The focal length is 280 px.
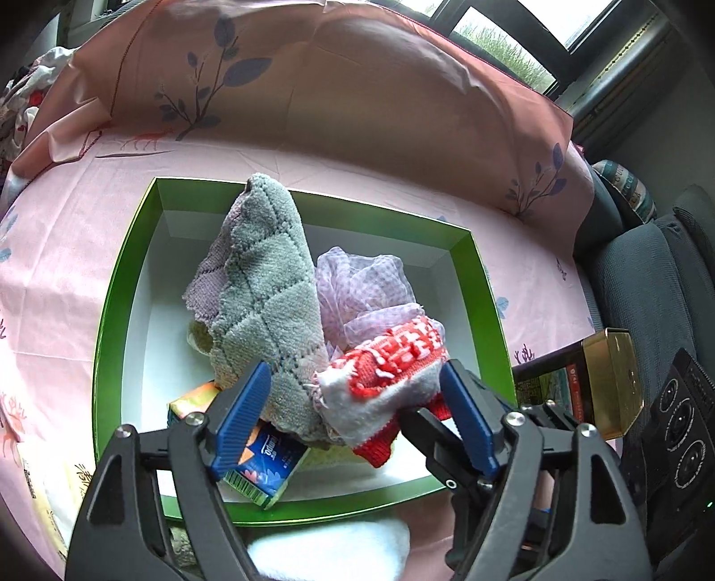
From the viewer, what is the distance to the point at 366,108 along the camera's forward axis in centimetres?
31.8

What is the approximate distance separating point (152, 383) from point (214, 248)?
0.108 metres

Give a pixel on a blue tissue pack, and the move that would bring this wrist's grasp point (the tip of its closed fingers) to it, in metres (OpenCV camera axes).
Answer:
(264, 461), offset (-0.048, 0.052, -0.015)

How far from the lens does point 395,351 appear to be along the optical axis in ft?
0.383

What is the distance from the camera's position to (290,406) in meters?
0.118

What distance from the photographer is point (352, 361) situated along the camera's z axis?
114 mm

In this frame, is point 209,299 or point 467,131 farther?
point 467,131

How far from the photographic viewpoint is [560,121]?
0.347 m

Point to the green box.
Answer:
(112,322)

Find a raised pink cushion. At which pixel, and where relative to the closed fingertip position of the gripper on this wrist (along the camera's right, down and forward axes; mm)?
(358, 90), offset (0, -308, 166)

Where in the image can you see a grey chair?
(662, 286)

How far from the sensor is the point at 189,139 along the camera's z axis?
0.251 meters

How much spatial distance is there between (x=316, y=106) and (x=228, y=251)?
27.6 cm

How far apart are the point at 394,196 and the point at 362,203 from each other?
6.23 inches

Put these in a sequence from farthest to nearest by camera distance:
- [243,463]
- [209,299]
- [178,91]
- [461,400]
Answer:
[178,91] → [209,299] → [243,463] → [461,400]

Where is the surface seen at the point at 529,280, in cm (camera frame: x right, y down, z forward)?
(28.1, -1.9, 38.8)

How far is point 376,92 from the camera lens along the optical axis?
0.303 metres

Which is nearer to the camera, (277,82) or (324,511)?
(324,511)

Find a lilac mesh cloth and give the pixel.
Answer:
(367, 286)

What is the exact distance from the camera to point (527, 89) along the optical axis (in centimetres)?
33.2

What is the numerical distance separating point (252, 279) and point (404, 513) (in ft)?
0.702

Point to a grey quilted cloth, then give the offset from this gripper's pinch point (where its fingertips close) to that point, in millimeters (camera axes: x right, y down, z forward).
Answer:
(268, 286), offset (-46, -38, 4)

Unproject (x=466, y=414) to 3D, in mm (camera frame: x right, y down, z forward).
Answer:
(37, 42, 81)
